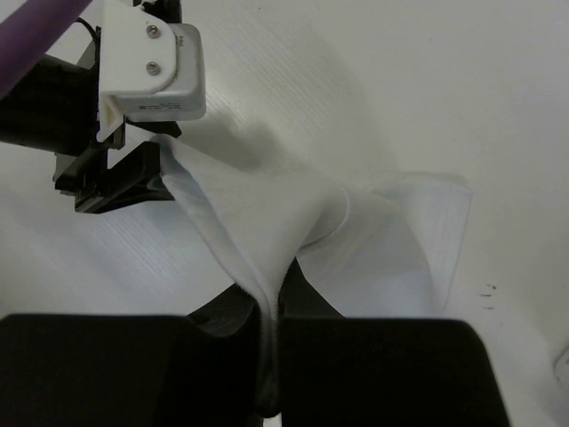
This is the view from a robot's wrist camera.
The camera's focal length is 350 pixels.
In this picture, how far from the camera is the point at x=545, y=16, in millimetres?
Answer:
346 mm
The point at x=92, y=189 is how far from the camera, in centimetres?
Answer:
22.9 cm
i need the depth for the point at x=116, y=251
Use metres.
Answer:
0.364 m
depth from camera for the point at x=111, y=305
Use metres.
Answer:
0.367 m
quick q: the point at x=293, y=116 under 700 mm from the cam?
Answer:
yes
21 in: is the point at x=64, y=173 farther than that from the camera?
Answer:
no
